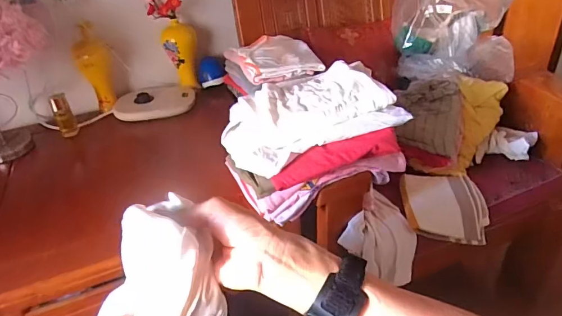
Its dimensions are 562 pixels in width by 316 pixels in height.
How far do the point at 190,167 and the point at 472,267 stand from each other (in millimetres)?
913

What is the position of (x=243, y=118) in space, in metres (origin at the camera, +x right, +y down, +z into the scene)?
(-0.074, -0.076, 0.788)

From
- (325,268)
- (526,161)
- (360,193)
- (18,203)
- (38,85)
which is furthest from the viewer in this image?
(38,85)

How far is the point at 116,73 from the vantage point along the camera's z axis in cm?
116.7

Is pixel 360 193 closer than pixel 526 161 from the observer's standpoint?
Yes

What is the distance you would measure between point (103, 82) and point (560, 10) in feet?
5.922

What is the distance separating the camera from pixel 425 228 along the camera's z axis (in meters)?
0.902

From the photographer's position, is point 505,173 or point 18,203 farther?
point 505,173

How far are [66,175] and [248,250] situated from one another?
0.887 m

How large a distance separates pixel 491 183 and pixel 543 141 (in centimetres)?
17.3

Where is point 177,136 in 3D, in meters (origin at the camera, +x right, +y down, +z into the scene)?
(-0.309, -0.063, 1.217)

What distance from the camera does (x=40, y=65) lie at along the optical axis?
112.7 centimetres

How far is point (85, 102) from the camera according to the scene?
1.268m

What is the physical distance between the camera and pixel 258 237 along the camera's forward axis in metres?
0.353

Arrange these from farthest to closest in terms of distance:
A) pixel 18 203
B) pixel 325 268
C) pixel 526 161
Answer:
pixel 526 161
pixel 18 203
pixel 325 268

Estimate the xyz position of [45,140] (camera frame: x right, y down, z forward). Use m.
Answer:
(-0.621, -0.047, 1.072)

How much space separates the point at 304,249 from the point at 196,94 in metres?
0.946

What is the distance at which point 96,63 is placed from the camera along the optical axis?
3.639 ft

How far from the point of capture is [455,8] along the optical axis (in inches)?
44.60

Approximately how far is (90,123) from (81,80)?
0.204 m

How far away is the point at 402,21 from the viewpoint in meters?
1.118

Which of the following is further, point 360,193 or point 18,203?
point 18,203

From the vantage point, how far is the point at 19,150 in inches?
40.63
